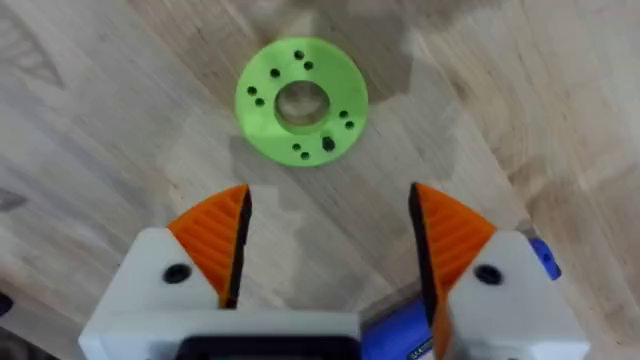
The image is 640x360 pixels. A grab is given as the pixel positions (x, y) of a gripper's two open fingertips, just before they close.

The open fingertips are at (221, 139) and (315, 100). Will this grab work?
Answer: Yes

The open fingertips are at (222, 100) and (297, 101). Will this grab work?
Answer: Yes

